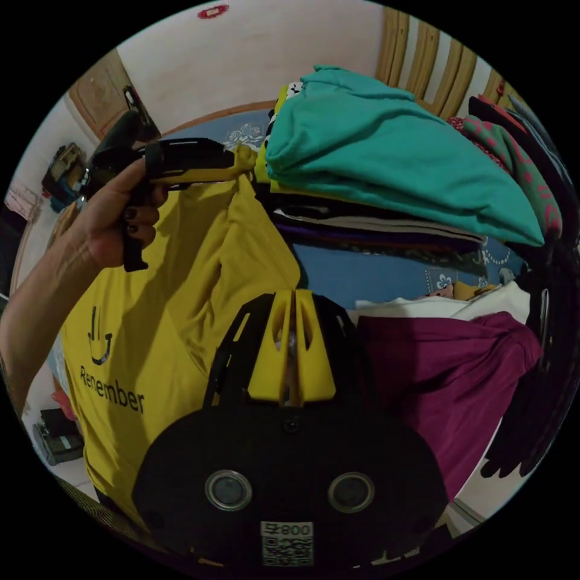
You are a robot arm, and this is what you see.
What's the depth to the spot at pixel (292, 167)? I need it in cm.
11 cm.
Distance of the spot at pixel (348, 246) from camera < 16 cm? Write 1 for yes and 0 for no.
0
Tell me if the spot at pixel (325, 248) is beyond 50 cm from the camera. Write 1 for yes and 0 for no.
0
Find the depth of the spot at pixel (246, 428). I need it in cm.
4 cm.
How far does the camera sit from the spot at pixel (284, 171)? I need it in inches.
5 in.
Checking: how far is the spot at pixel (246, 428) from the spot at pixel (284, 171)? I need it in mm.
158 mm.
